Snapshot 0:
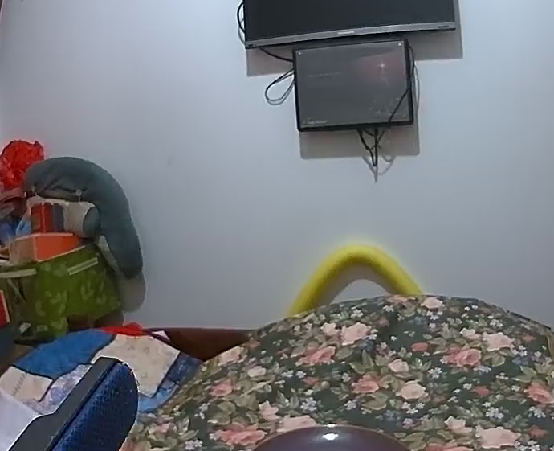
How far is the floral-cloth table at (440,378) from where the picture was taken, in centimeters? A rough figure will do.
The range from the camera to the floral-cloth table at (440,378) is 69 cm.
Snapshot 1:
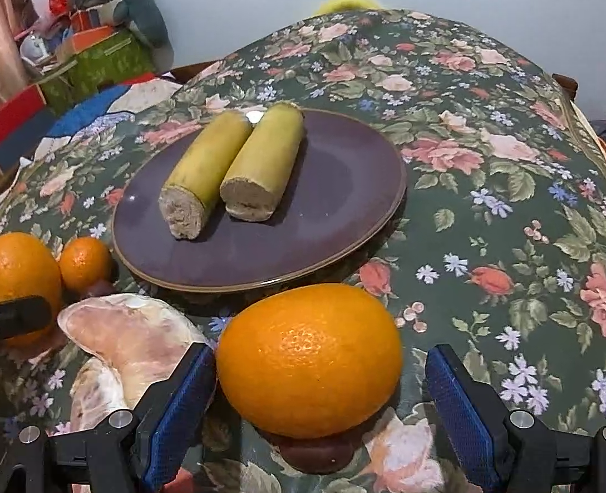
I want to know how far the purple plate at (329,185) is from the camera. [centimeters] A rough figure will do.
The purple plate at (329,185) appears at a camera distance of 22 cm.
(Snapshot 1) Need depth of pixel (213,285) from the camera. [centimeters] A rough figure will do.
The range from the camera to pixel (213,285) is 16 cm.
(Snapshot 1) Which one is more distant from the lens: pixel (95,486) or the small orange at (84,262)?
Of pixel (95,486) and the small orange at (84,262), the more distant from the viewpoint is the small orange at (84,262).
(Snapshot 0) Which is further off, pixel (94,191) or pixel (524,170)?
Out of pixel (94,191) and pixel (524,170), the one further from the camera is pixel (94,191).
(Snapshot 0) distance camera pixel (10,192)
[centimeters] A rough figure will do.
Pixel (10,192) sits 191 cm from the camera.
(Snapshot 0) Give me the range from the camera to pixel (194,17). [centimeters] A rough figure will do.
In camera coordinates, pixel (194,17) has a depth of 176 cm.
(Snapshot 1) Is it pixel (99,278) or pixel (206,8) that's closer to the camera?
Comparing how far pixel (99,278) and pixel (206,8) are from the camera, the nearer is pixel (99,278).
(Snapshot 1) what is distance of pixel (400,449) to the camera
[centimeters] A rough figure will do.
Along the camera's viewing axis, pixel (400,449) is 11 cm out.
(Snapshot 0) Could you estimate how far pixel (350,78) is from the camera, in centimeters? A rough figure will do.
By my estimate, pixel (350,78) is 156 cm from the camera.
